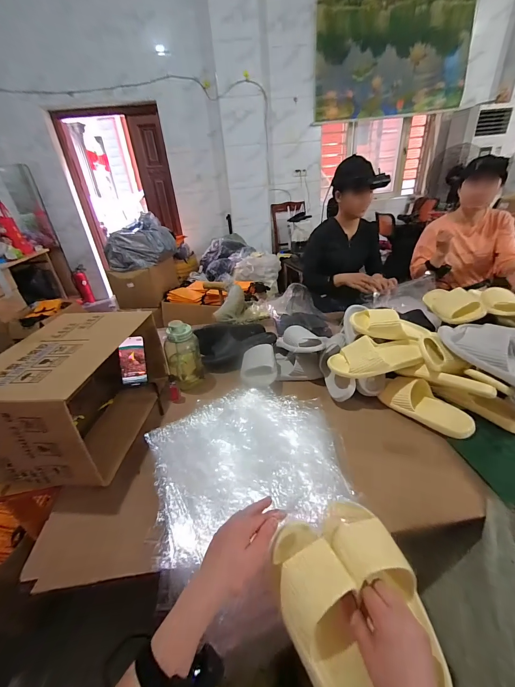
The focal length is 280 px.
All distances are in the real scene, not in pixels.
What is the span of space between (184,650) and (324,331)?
1.001 meters

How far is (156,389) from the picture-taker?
0.880m

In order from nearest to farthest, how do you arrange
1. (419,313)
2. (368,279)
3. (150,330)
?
1. (150,330)
2. (419,313)
3. (368,279)

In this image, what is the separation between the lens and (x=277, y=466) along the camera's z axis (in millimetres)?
602

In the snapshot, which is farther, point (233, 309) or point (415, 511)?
point (233, 309)

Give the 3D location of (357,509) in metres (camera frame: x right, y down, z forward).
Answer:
(0.170, 0.281, 0.474)

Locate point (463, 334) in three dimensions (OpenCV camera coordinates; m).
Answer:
(0.515, -0.022, 0.696)

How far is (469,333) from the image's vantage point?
2.243ft

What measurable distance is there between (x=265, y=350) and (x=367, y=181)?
0.959m

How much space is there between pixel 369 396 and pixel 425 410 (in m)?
0.138

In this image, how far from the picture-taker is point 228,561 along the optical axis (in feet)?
1.188

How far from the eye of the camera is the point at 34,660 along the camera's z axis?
2.847ft

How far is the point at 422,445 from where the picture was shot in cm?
69.9

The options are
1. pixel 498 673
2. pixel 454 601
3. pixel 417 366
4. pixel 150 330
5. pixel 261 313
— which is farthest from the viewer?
pixel 261 313

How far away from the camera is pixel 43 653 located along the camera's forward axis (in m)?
0.887

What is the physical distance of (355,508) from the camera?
47.2cm

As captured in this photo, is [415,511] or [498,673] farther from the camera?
[415,511]

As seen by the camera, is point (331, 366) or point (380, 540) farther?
point (331, 366)

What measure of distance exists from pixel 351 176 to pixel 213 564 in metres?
1.494

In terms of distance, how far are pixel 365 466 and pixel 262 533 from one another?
470 millimetres

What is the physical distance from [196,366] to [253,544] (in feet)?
1.979

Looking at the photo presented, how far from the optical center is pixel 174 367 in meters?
0.893

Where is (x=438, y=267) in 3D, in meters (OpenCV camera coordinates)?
(0.941, -0.396, 1.452)
